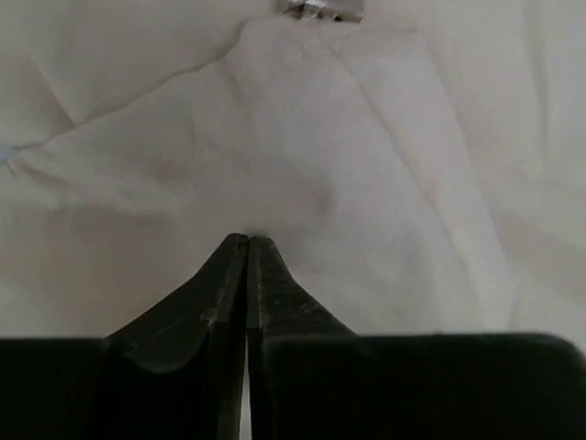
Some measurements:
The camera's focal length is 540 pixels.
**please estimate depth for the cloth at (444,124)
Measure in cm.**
about 15.7 cm

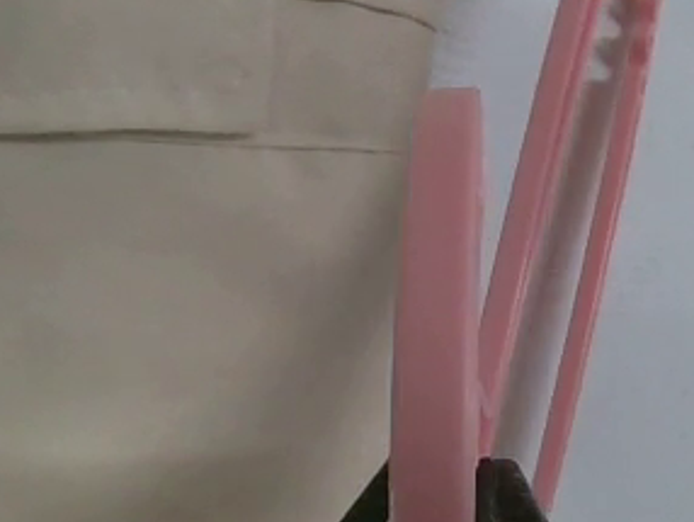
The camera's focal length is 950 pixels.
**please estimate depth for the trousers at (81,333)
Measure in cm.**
about 21.2 cm

